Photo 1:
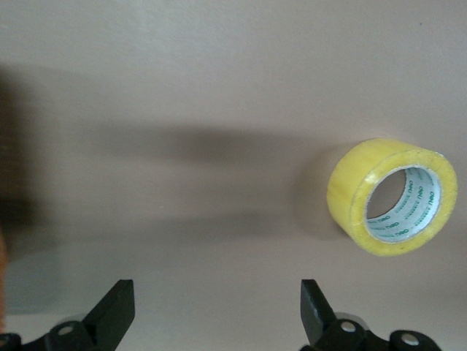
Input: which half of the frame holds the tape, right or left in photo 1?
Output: Right.
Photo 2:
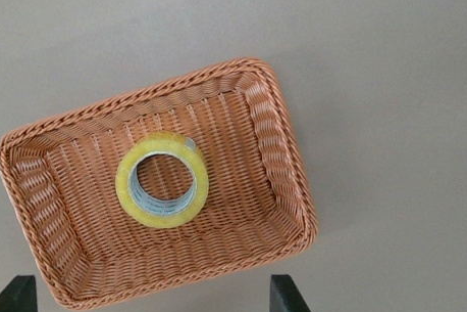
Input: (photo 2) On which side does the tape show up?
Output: Left.
